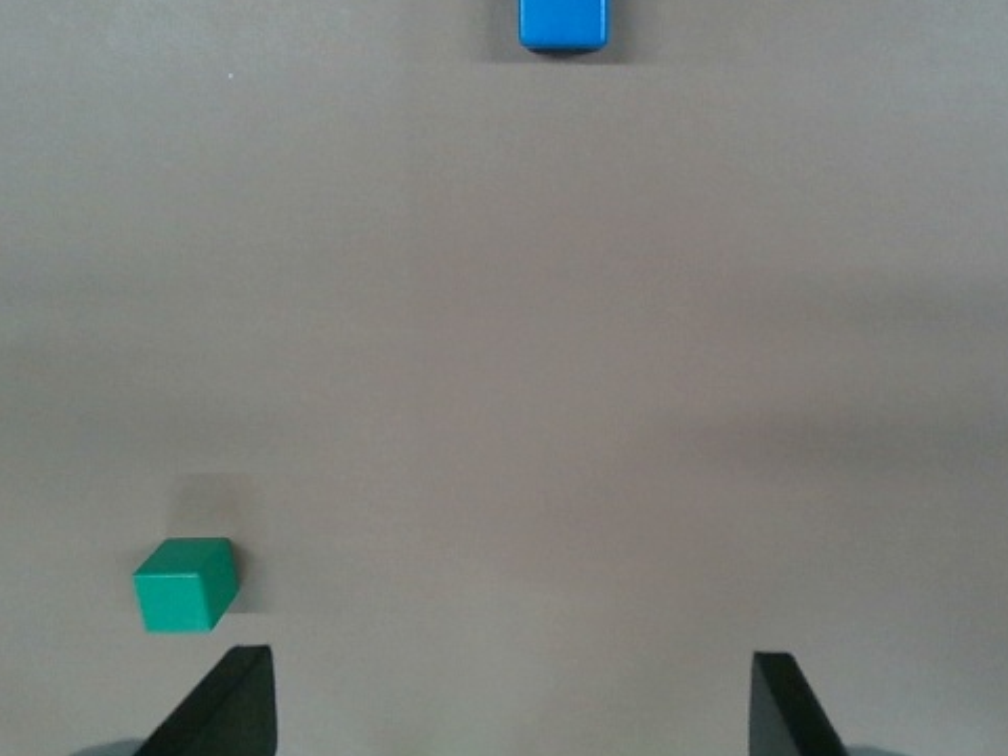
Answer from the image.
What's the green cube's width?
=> 7.0 cm.
